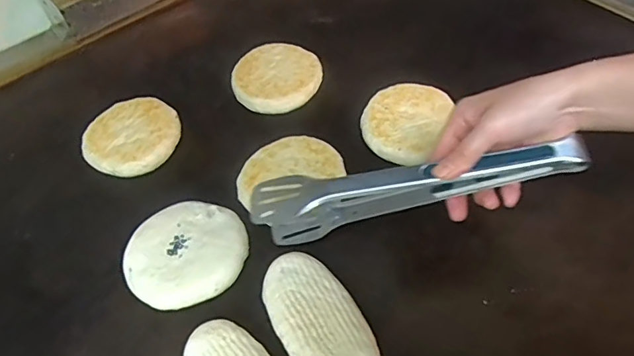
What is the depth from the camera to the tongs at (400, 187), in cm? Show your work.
Opposite edges: (249, 217), (591, 161)
Actual size parallel to the image plane ≈ 30.1 cm
Apparent size = √((591 - 249)² + (217 - 161)²) = 347 px
Focal length ≈ 510 px
Depth = focal length · actual size / apparent size = 510 · 30.1 / 347 = 44.2 cm
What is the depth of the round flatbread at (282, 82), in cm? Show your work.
Opposite edges: (230, 76), (323, 76)
Actual size parallel to the image plane ≈ 11.8 cm
Apparent size = 323 - 230 = 93 px
Depth = focal length · actual size / apparent size = 510 · 11.8 / 93 = 64.7 cm
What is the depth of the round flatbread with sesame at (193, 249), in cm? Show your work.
Opposite edges: (122, 256), (247, 256)
Actual size parallel to the image plane ≈ 12.2 cm
Apparent size = 247 - 122 = 125 px
Depth = focal length · actual size / apparent size = 510 · 12.2 / 125 = 49.8 cm
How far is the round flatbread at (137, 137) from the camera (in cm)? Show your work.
Opposite edges: (81, 137), (181, 137)
Actual size parallel to the image plane ≈ 11.5 cm
Apparent size = 181 - 81 = 100 px
Depth = focal length · actual size / apparent size = 510 · 11.5 / 100 = 58.6 cm
